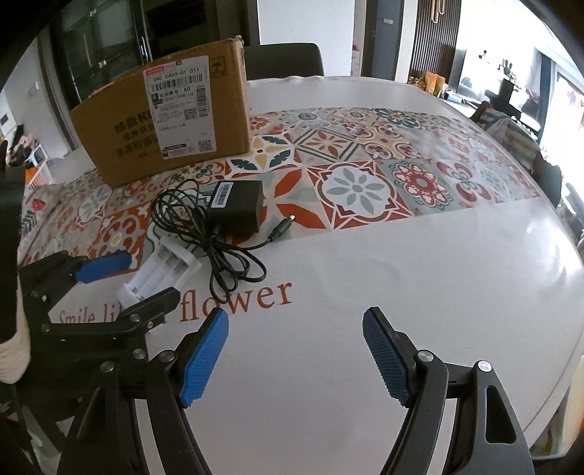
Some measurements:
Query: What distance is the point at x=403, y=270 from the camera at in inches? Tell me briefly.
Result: Its depth is about 7 in.
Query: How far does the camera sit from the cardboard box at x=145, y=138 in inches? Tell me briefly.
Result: The camera is 8 in from the cardboard box at x=145, y=138.
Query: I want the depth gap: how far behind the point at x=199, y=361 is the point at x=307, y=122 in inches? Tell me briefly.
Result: Close to 10 in.
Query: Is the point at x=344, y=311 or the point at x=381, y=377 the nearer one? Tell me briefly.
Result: It looks like the point at x=381, y=377 is nearer.
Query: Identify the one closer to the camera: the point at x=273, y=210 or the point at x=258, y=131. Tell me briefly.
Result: The point at x=273, y=210 is in front.
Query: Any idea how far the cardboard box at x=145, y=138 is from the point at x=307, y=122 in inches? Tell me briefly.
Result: Somewhere around 10 in.
